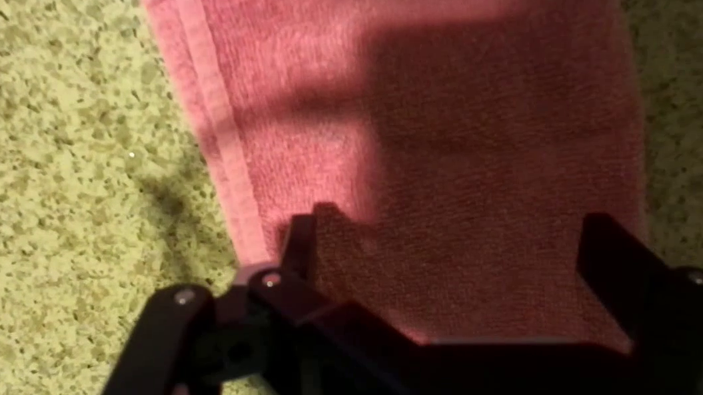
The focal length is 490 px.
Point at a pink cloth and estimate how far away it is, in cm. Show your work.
Position in the image: (401, 71)
Edges: (198, 142), (642, 142)
Size in pixels = 642 - 198 = 444 px
Physical size ≈ 15.7 cm
Depth = focal length × physical size / size in pixels = 490 × 15.7 / 444 = 17.3 cm
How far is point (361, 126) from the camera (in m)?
0.173
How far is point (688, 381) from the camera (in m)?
0.076
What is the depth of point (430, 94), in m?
0.168
